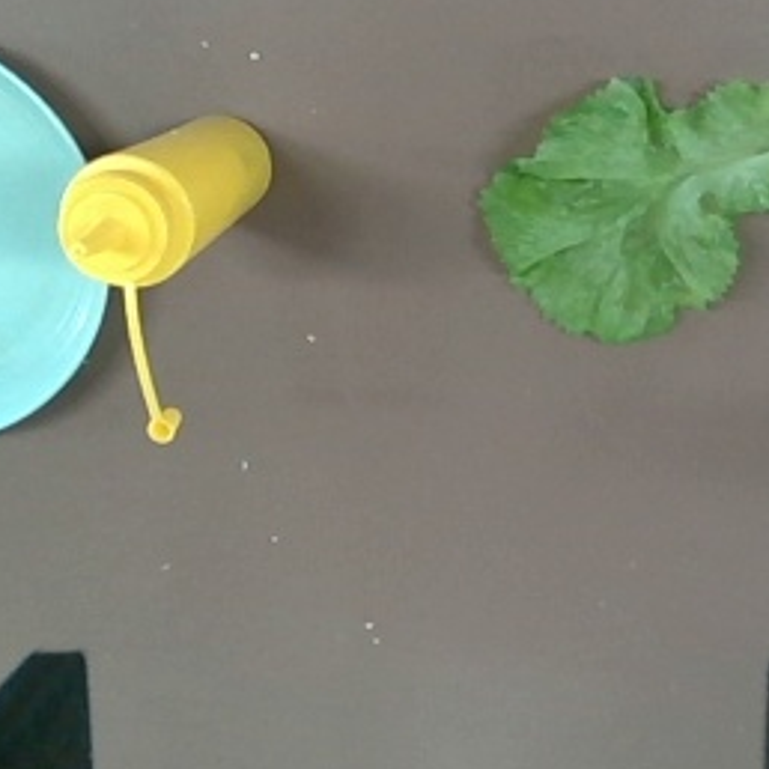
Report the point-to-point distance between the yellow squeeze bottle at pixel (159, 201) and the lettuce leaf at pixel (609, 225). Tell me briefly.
218 millimetres

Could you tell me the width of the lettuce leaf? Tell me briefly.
I'd say 144 millimetres.

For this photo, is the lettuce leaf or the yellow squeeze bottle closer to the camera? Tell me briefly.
The yellow squeeze bottle, by the look of it.

